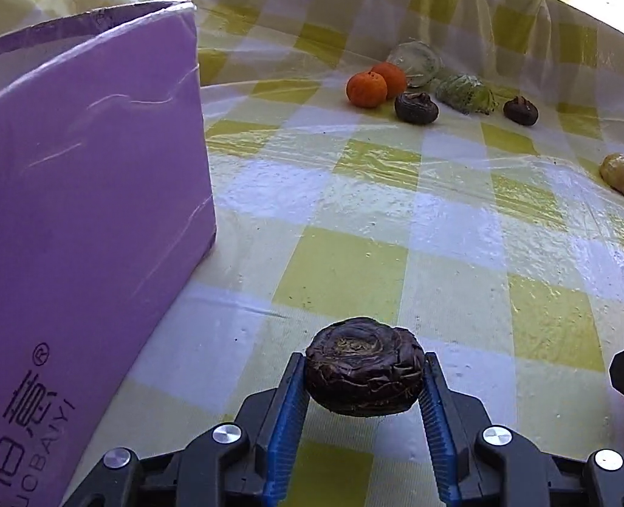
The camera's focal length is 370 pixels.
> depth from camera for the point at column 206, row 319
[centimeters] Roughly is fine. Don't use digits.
sixteen centimetres
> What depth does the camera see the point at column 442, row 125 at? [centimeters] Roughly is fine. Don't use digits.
thirty-two centimetres
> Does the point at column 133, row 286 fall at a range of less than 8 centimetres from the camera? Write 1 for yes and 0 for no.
0
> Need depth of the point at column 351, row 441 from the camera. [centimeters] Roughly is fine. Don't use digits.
twelve centimetres
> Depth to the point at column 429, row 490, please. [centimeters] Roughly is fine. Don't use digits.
eleven centimetres
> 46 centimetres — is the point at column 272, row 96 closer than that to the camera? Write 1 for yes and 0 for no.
1
